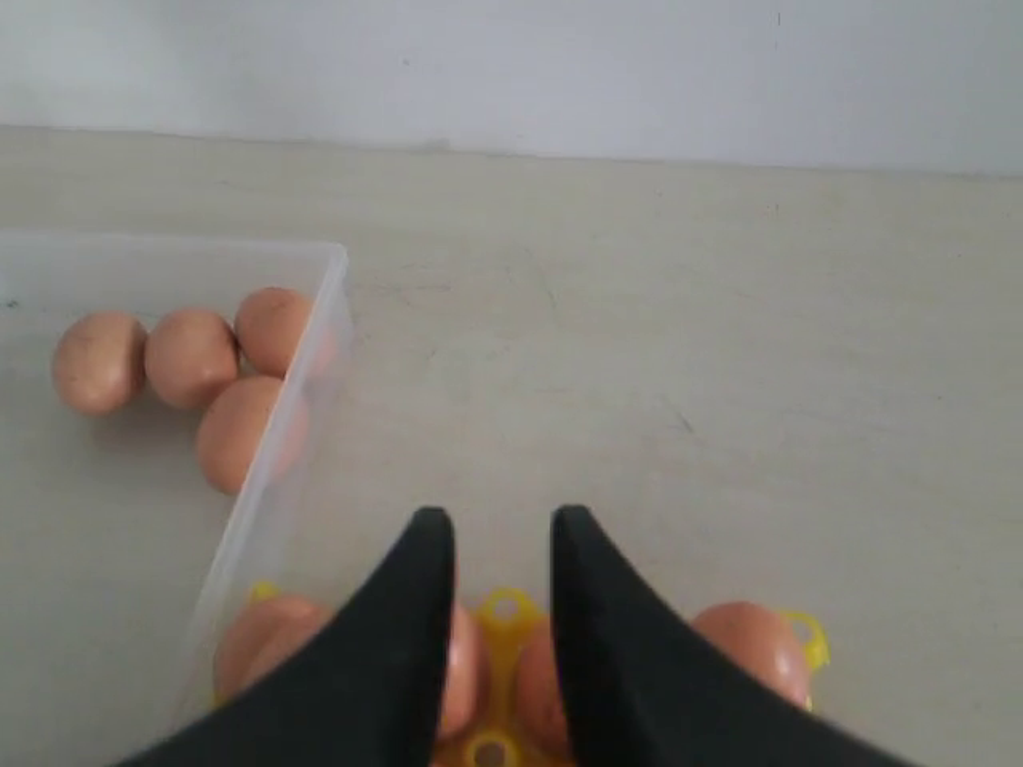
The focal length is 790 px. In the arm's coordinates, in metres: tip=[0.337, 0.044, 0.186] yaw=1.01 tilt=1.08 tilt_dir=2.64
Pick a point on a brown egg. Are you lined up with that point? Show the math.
Brown egg: at (98, 371)
Going straight down, the gripper lands: below the image
Offset right in the image ≈ -0.203 m
Offset up in the image ≈ 0.180 m
Image right, in the arm's axes = (cos(yaw), sin(yaw)) = (cos(1.01), sin(1.01)) = (0.532, 0.847)
Image up, in the arm's axes = (-sin(yaw), cos(yaw)) = (-0.847, 0.532)
Move = offset right · image right + offset up · image up = -0.203 · (0.532, 0.847) + 0.180 · (-0.847, 0.532) = (-0.260, -0.076) m
Goal = tip + move = (0.337, 0.044) + (-0.260, -0.076) = (0.077, -0.032) m
Length of the move = √((-0.260)² + (-0.076)²) = 0.271 m
Lined up (within 0.02 m)? 0.271 ≥ 0.02, so no
